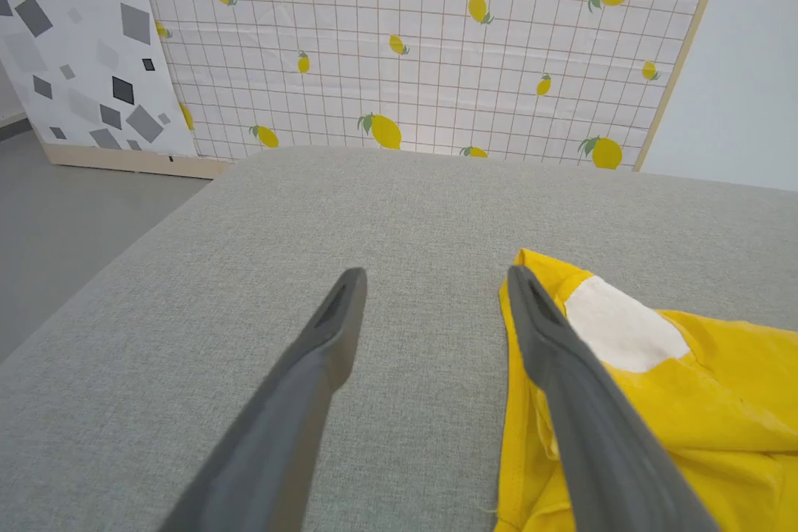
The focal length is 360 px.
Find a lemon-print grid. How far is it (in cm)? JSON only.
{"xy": [451, 89], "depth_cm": 88.7}
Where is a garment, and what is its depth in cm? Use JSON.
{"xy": [764, 401], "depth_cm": 19.4}
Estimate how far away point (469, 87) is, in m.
0.88
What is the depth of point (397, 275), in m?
0.27
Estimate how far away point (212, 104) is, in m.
0.97
